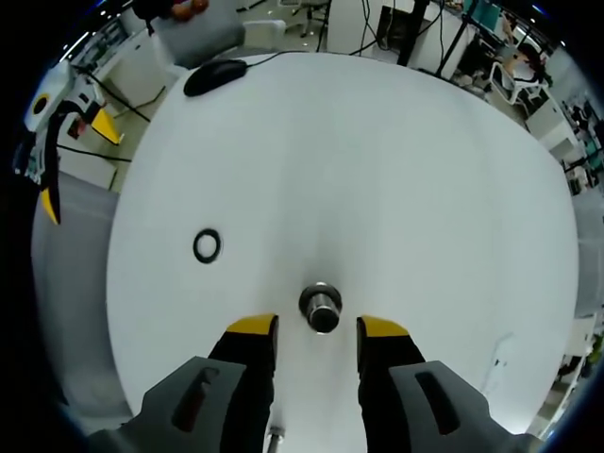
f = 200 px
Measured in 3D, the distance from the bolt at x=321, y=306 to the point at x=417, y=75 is 15 in.
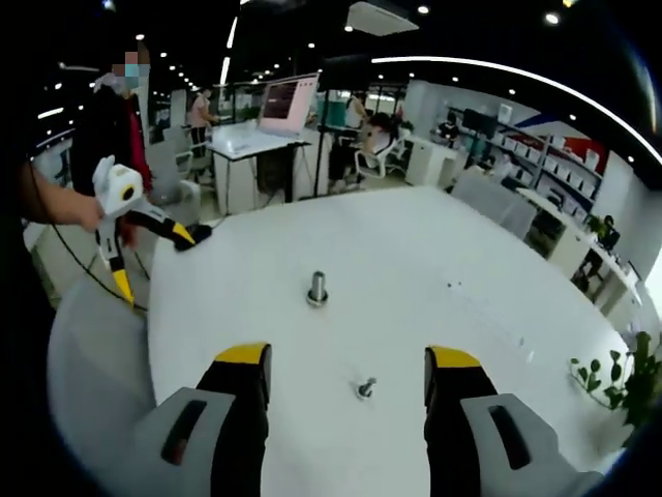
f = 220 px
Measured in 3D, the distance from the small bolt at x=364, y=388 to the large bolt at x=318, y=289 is 7 in.
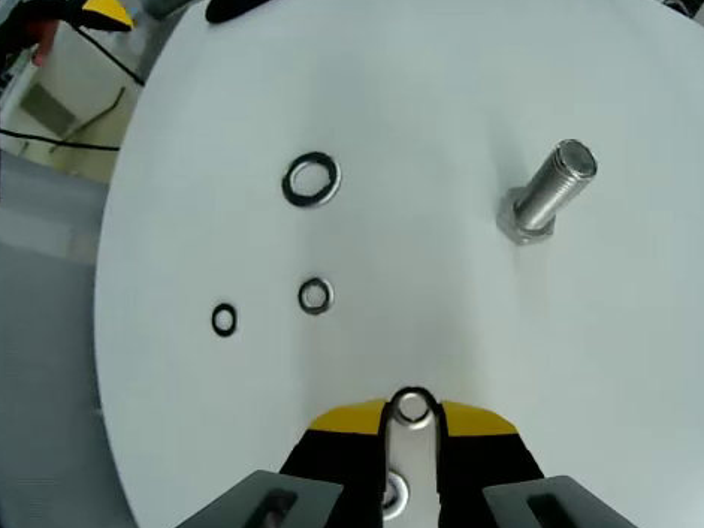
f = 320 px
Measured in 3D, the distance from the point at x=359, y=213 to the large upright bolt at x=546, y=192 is 4 in.
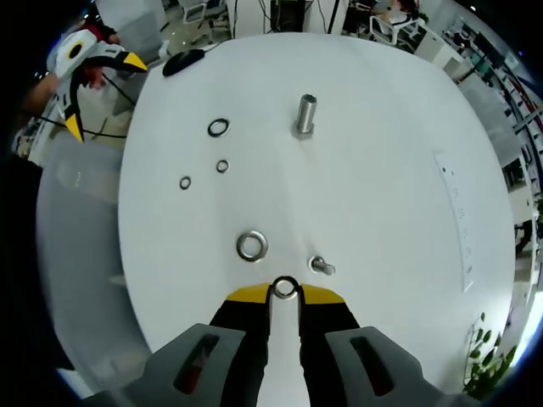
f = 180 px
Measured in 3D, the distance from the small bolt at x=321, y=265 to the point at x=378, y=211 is 4 in.
